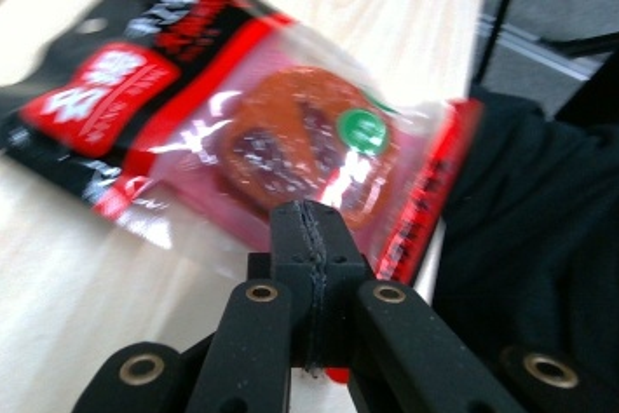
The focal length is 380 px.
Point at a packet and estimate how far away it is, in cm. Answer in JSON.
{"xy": [190, 103], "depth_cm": 12.4}
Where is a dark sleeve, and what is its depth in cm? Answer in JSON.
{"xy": [536, 290], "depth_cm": 19.7}
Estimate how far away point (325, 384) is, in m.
0.11
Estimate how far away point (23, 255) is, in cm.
11.7
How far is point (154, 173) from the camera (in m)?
0.12
